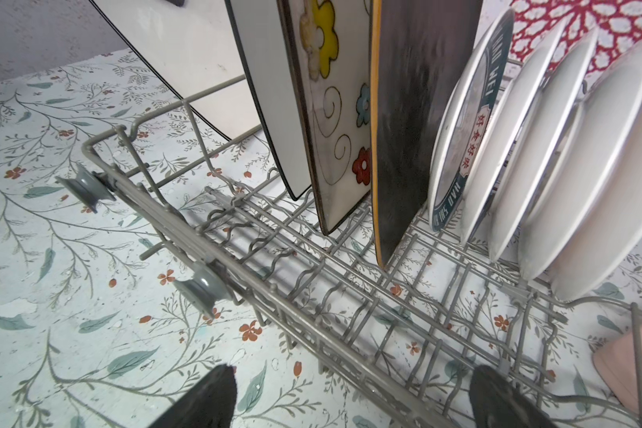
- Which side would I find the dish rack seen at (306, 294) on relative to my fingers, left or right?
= left
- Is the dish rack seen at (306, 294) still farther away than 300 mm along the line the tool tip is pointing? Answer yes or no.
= No
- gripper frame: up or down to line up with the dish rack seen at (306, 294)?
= Down
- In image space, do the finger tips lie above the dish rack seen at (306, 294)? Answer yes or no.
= No
